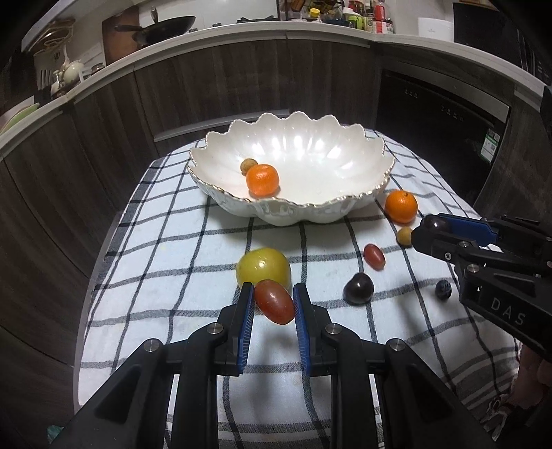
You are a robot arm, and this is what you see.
- compared to the checked cloth at <167, 276>, is the reddish-brown oval fruit at <273, 298> farther from or closer to the camera?
(A) closer
(B) farther
- (A)
- Give the horizontal direction the checked cloth at <167, 276> has to move in to be centred in the image.
(A) left
(B) right
- (B)
- Which horizontal direction in the frame leads the white scalloped bowl at <332, 170> to the checked cloth at <167, 276>?
(A) left
(B) right
- (A)
- With the reddish-brown oval fruit at <273, 298> as the goal, is the required motion of the checked cloth at <167, 276> to the left or to the right in the image?
(A) left
(B) right
- (B)
- Would carrying the reddish-brown oval fruit at <273, 298> to the white scalloped bowl at <332, 170> move it farther from the camera or closer to the camera?
(A) closer
(B) farther
- (B)
- With the checked cloth at <167, 276> as the fixed target, is the white scalloped bowl at <332, 170> moved down or up in the image?
(A) down
(B) up
- (A)
